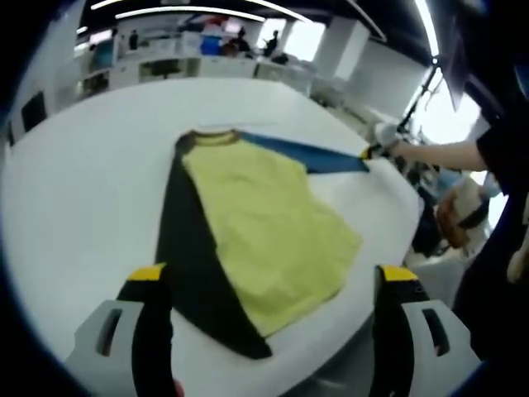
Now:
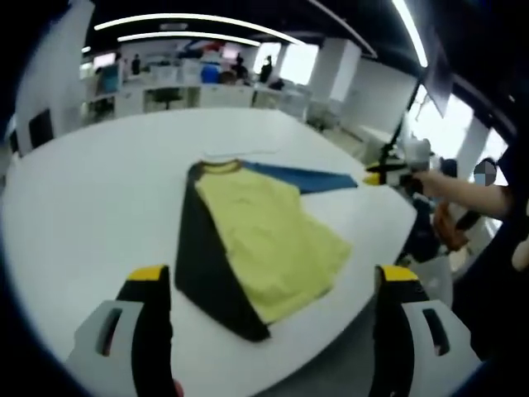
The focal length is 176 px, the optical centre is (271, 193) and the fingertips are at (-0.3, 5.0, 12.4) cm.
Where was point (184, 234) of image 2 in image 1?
[166, 221]
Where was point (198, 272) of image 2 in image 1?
[182, 272]
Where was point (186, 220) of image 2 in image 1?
[169, 203]
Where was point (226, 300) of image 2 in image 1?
[215, 310]
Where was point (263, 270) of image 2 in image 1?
[261, 267]
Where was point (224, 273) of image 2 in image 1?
[213, 273]
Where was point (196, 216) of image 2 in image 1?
[181, 198]
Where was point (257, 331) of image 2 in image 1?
[255, 348]
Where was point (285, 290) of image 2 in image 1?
[288, 293]
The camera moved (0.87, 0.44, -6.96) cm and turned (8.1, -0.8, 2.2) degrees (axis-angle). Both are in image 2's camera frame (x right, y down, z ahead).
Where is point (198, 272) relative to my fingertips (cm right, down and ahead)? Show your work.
In image 1: (182, 272)
Lens distortion: large, but it has little effect on this depth
Without the rotation = (182, 272) rotated by (-8.1, 0.8, -2.2) degrees = (182, 307)
Disparity in y = 307 - 272 = 35 px
Pixels from centre = 307 - 193 = 114 px
Depth = (focal length * move down - pixels from centre * move ahead) / disparity = (176 * 0.44 - 114 * (-6.96)) / 35 = (77.44 - (-793.44)) / 35 = 870.88 / 35 = 24.9 cm
Right of the camera ~ -11.8 cm
Down from the camera ~ 12.8 cm
Offset = (right, down, depth) - fingertips = (-11.8, 12.8, 24.9) - (-0.3, 5.0, 12.4) = (-11.5, 7.8, 12.5) cm
Would the fingertips close on that exact spot? no
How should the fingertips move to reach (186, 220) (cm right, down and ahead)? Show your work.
In image 1: (169, 203)
Lens distortion: too large to triangulate
Depth by eye ~ 31.9 cm
Right of the camera ~ -16.9 cm
Down from the camera ~ 5.3 cm
Offset = (right, down, depth) - fingertips = (-16.9, 5.3, 31.9) - (-0.3, 5.0, 12.4) = (-16.6, 0.3, 19.5) cm
Would the fingertips close on that exact spot? no
